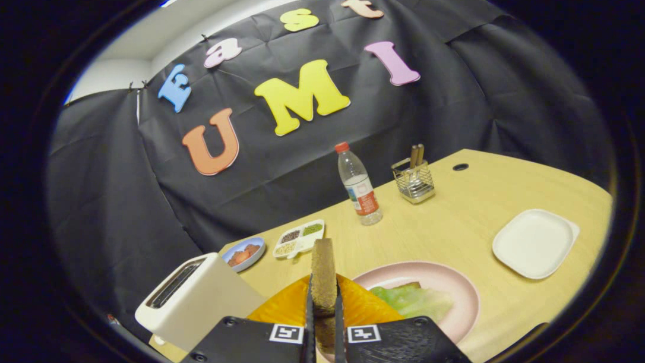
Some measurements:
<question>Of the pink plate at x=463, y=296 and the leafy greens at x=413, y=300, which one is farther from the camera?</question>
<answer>The leafy greens</answer>
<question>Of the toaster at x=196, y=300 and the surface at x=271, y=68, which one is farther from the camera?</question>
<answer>The surface at x=271, y=68</answer>
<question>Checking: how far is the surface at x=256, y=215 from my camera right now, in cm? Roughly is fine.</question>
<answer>86 cm</answer>
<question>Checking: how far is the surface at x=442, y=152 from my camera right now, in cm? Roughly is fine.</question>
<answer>79 cm</answer>
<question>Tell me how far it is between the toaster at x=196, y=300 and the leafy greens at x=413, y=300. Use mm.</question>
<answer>262 mm</answer>
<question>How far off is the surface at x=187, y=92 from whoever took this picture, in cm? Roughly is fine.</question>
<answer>75 cm</answer>
